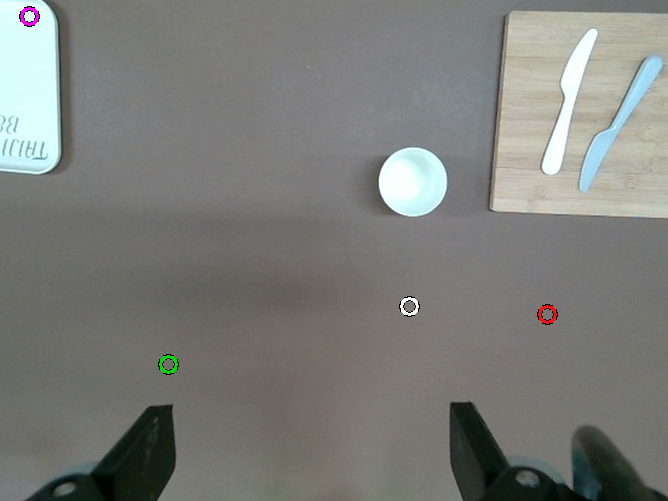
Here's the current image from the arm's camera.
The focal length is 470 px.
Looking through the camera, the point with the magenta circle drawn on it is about 58.4 cm away.
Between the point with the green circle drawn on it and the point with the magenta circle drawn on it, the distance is 48.9 cm.
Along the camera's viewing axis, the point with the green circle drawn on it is 67.5 cm out.
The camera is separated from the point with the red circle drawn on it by 62.4 cm.
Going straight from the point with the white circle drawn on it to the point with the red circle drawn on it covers 18.5 cm.
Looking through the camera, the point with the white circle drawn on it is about 63.5 cm away.
